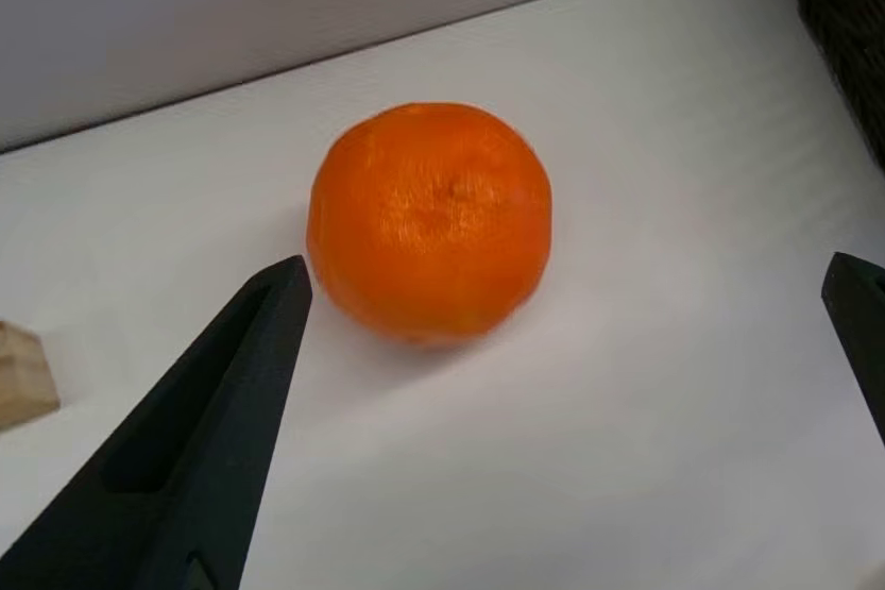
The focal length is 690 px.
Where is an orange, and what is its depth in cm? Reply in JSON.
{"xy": [431, 190], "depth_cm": 18.6}
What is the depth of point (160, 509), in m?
0.070
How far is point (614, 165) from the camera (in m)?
0.285
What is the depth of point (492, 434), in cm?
24.5
